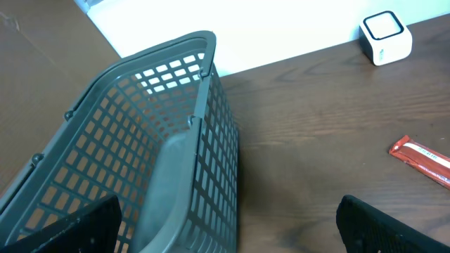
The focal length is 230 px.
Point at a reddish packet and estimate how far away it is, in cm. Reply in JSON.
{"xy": [424, 159], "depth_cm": 38.8}
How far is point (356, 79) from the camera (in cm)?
59.0
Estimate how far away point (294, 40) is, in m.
0.72
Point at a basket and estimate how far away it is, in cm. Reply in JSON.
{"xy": [145, 136], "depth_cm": 62.2}
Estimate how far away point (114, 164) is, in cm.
50.4
